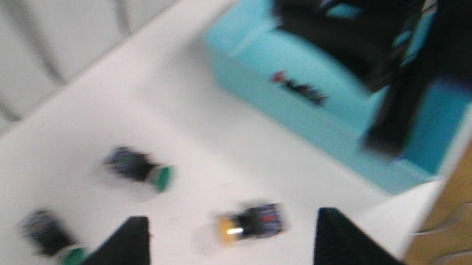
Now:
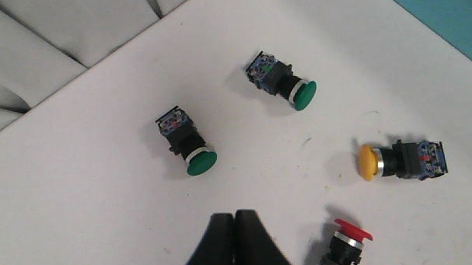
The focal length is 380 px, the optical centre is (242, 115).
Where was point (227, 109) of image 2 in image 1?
[93, 203]
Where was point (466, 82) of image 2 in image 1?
[294, 149]
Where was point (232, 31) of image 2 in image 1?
[93, 128]
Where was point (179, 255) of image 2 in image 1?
out of view
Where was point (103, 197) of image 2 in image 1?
out of view
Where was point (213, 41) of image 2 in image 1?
[75, 139]
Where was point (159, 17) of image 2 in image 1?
[16, 122]
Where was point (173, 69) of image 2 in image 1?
[34, 171]
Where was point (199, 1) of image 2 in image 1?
[58, 103]
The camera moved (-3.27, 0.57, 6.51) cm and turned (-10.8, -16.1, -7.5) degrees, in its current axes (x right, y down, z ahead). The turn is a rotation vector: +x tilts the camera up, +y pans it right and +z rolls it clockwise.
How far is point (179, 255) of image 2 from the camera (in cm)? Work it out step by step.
Same point in image 1: out of view, so can't triangulate
Estimated depth: about 40.6 cm
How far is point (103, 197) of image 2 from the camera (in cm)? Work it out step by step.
Same point in image 1: out of view, so can't triangulate
Estimated depth: about 43.5 cm
